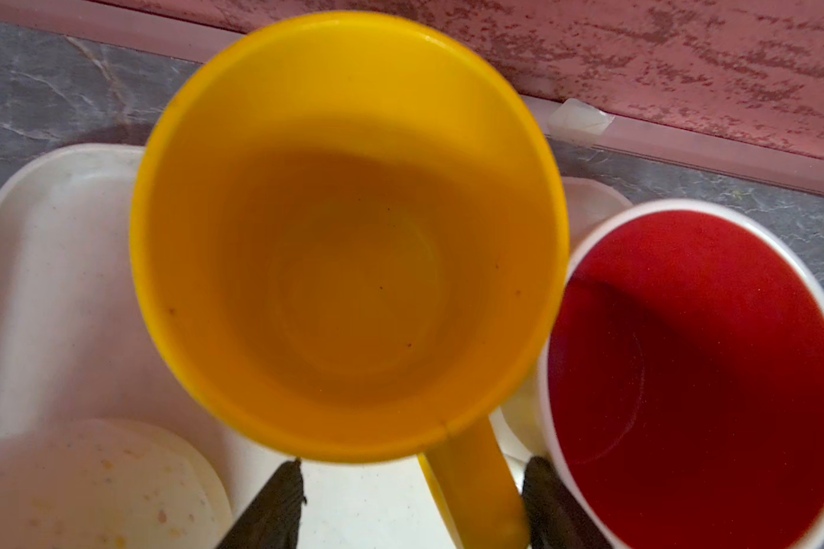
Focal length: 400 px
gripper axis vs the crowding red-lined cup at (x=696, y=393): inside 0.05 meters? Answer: no
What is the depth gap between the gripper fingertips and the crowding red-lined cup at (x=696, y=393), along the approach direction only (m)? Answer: 0.043 meters
